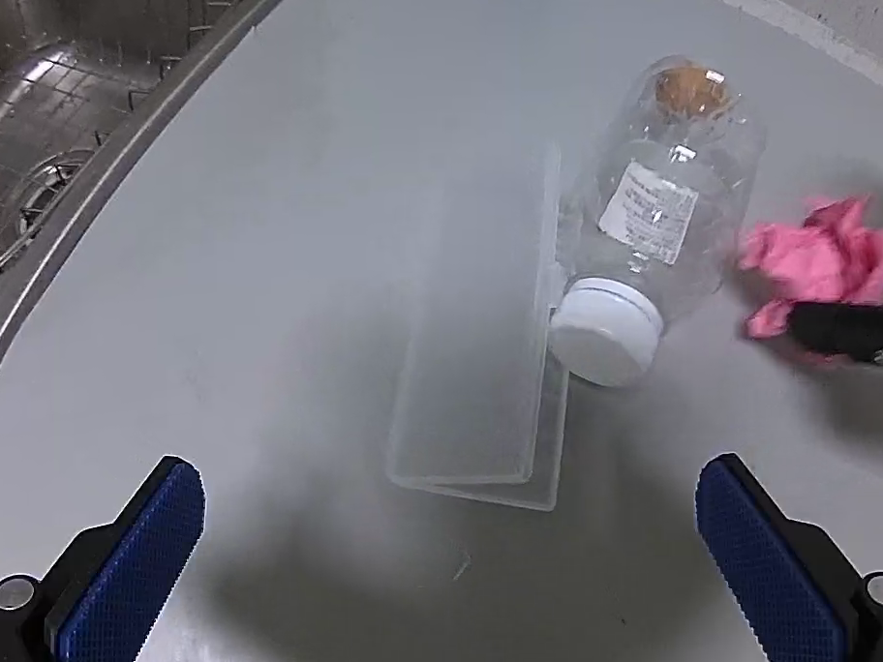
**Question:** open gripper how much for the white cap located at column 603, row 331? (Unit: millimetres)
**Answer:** 31 millimetres.

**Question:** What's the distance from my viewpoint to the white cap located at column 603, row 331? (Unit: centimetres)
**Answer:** 15.6 centimetres.

